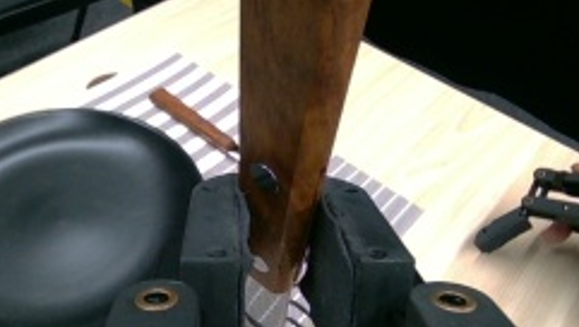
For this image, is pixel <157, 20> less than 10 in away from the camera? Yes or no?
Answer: no
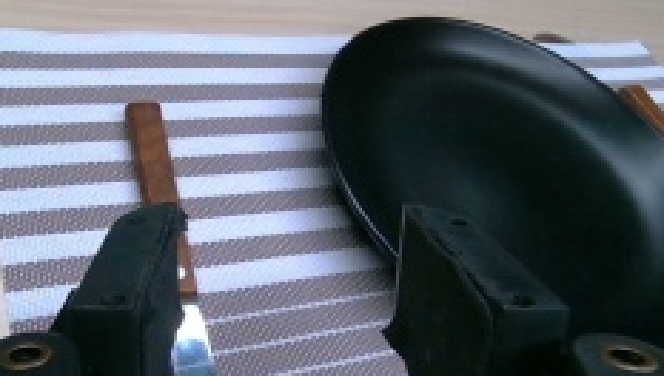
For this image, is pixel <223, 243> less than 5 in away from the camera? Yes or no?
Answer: no
